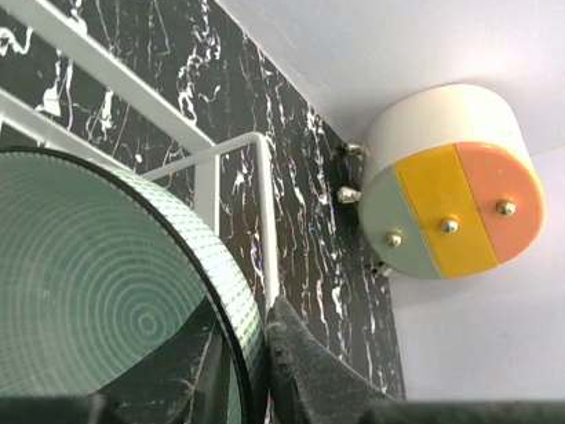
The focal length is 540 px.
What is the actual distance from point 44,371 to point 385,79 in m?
0.69

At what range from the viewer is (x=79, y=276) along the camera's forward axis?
0.520 feet

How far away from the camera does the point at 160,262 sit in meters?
0.15

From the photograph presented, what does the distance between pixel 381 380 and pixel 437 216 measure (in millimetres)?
237

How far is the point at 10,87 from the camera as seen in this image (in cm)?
30.9

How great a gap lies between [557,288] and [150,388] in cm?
88.1

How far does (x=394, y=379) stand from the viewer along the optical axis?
0.80 metres

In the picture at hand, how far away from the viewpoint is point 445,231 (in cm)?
75.0

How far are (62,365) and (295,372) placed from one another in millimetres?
102

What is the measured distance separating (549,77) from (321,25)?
13.88 inches

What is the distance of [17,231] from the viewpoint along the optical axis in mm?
149

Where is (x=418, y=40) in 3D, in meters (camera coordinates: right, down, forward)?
(0.172, -0.218, 0.708)

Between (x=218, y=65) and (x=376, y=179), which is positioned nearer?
(x=218, y=65)

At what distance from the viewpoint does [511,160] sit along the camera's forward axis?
2.224 ft

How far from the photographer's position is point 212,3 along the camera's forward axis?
592 mm

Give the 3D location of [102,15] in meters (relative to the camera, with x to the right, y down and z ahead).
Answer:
(-0.136, -0.148, 0.408)

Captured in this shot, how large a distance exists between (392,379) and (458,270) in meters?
0.19

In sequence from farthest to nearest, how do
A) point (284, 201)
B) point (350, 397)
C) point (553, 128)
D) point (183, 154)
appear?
1. point (553, 128)
2. point (284, 201)
3. point (183, 154)
4. point (350, 397)

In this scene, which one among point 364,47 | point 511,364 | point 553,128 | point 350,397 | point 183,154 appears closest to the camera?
point 350,397

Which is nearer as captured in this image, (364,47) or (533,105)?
(364,47)

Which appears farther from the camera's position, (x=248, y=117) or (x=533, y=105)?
(x=533, y=105)

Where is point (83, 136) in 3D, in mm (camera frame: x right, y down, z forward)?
(-131, -49, 351)

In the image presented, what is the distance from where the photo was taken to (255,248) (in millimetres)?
522
